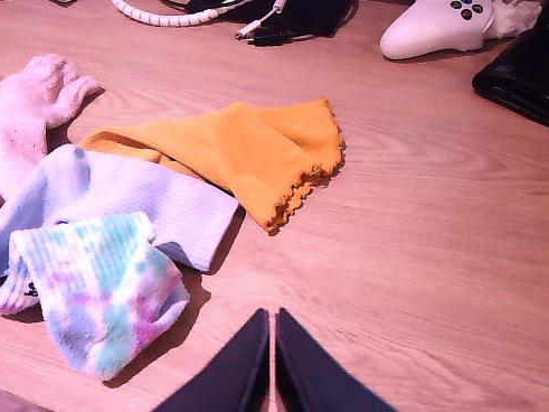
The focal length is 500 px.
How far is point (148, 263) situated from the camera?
0.30m

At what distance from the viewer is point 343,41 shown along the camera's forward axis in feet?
1.80

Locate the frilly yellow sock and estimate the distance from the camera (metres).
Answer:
(234, 148), 0.393 metres

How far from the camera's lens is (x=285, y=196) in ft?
1.29

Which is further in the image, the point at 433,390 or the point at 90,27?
the point at 90,27

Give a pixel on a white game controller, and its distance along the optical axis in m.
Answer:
(442, 13), 0.495 m

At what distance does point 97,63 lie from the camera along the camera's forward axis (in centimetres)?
54.2

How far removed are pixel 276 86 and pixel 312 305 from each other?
0.807 feet

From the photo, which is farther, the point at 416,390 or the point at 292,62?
the point at 292,62

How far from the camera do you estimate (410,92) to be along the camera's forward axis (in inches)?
19.25

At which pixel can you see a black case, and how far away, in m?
(547, 71), 0.465 m

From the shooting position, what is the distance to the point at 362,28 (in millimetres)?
563

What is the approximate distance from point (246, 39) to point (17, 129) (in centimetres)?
25.7

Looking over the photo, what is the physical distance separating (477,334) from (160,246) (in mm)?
220

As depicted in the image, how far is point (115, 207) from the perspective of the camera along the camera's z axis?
35.8 cm

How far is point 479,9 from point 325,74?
0.16 m

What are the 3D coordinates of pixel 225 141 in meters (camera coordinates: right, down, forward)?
(-0.038, -0.050, 0.392)

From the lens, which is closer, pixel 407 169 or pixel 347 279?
pixel 347 279

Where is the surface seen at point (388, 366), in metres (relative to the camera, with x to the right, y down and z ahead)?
(0.071, 0.100, 0.314)

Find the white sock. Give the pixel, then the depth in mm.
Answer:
[122, 203], 362 mm

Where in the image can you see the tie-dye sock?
(106, 283)

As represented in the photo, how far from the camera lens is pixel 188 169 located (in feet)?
1.30
